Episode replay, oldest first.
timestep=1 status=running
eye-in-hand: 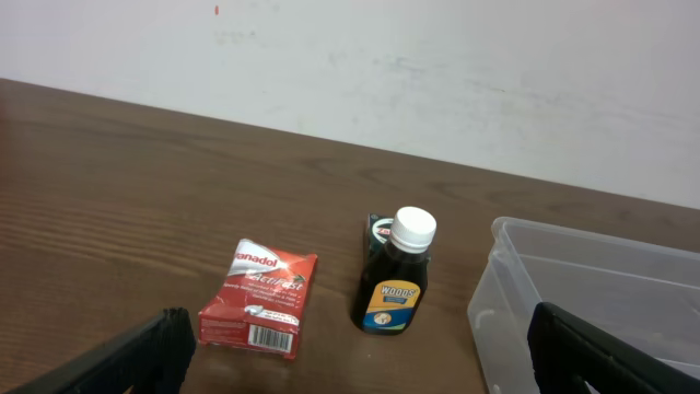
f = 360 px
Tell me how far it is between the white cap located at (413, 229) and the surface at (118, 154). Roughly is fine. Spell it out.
Forty centimetres
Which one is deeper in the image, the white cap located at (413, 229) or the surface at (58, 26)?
The surface at (58, 26)
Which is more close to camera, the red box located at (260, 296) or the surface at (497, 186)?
The red box located at (260, 296)
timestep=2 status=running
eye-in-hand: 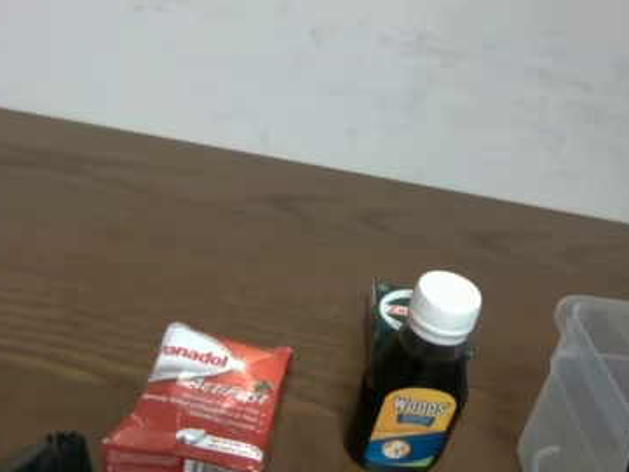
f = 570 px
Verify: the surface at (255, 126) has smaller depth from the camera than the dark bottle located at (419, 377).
No
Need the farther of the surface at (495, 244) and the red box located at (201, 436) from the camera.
The surface at (495, 244)
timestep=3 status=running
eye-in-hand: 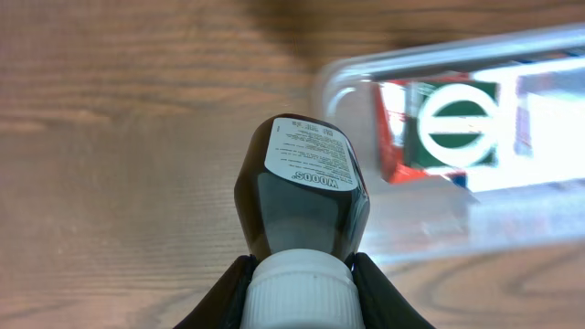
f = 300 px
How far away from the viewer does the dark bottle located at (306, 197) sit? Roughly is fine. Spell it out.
Ten centimetres
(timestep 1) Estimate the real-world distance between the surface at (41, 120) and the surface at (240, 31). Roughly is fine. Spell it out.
Thirty centimetres
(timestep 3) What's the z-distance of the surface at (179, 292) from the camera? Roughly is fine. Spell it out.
Thirty-one centimetres
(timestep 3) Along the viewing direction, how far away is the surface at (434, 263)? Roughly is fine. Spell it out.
Thirty-one centimetres
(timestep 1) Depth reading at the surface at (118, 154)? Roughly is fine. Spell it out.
Forty-four centimetres
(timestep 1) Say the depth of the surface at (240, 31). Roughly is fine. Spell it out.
Fifty-one centimetres
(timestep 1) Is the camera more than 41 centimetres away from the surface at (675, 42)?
Yes
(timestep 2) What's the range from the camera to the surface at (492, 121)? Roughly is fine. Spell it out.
Fifty-seven centimetres
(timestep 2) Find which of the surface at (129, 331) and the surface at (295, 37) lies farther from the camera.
The surface at (295, 37)
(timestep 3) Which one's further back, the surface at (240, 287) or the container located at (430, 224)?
The container located at (430, 224)
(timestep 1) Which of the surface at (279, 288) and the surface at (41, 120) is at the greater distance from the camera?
The surface at (41, 120)
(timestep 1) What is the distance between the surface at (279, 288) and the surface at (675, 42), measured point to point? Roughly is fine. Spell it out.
Sixty-five centimetres
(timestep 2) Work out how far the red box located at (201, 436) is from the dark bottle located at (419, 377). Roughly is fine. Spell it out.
Ten centimetres
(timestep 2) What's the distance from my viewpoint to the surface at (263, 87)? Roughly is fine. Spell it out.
Fifty-seven centimetres
